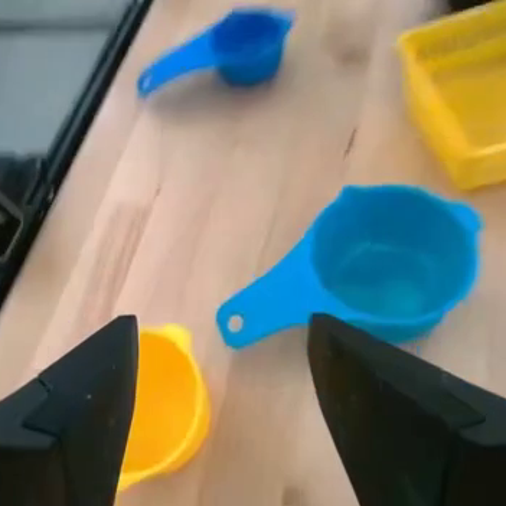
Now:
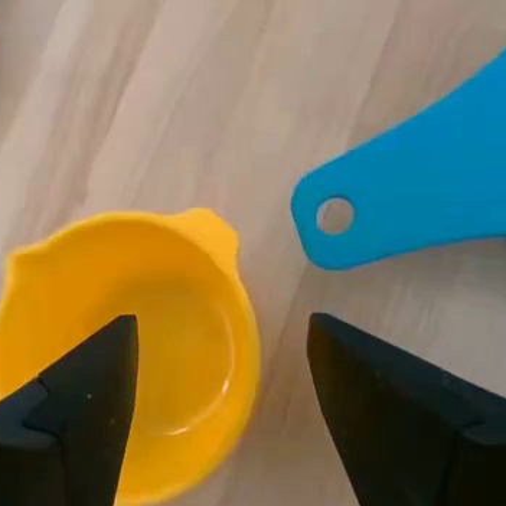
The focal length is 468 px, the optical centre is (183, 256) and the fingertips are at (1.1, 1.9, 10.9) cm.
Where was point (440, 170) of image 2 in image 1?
[277, 298]
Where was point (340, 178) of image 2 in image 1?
[236, 304]
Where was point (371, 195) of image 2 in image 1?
[250, 311]
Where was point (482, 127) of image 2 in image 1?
[292, 278]
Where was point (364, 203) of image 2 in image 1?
[247, 315]
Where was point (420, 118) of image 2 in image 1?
[267, 275]
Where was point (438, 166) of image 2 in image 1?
[276, 296]
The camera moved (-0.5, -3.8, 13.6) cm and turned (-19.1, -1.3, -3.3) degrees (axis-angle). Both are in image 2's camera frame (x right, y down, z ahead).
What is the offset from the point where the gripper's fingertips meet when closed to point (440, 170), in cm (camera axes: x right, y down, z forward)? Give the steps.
Same point in image 1: (277, 298)
Lens distortion: small
With the camera's turn undone = (277, 298) rotated by (19.1, 1.3, 3.3) degrees = (293, 145)
Shift in x = 293 - 440 = -147 px
Pixels from centre = 293 - 183 = 110 px
Depth = (focal length * move right - pixels from centre * move ahead) / shift = (468 * (-0.5) - 110 * 13.6) / (-147) = (-234 - 1496) / (-147) = -1730 / (-147) = 11.8 cm
Right of the camera = (x - centre x) * depth / focal length = (440 - 183) * 11.8 / 468 = 6.5 cm
Down from the camera = (y - centre y) * depth / focal length = (170 - 256) * 11.8 / 468 = -2.2 cm
Offset = (right, down, depth) - fingertips = (6.5, -2.2, 11.8) - (1.1, 1.9, 10.9) = (5.4, -4.1, 0.9) cm
Between the fingers? no
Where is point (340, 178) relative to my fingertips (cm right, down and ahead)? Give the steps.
Same point in image 1: (236, 304)
Lens distortion: small
With the camera's turn undone = (236, 304) rotated by (19.1, 1.3, 3.3) degrees = (250, 149)
Shift in x = 250 - 340 = -90 px
Pixels from centre = 250 - 183 = 67 px
Depth = (focal length * move right - pixels from centre * move ahead) / shift = (468 * (-0.5) - 67 * 13.6) / (-90) = (-234 - 911.2) / (-90) = -1145.2 / (-90) = 12.7 cm
Right of the camera = (x - centre x) * depth / focal length = (340 - 183) * 12.7 / 468 = 4.3 cm
Down from the camera = (y - centre y) * depth / focal length = (178 - 256) * 12.7 / 468 = -2.1 cm
Offset = (right, down, depth) - fingertips = (4.3, -2.1, 12.7) - (1.1, 1.9, 10.9) = (3.2, -4.0, 1.8) cm
Between the fingers? no
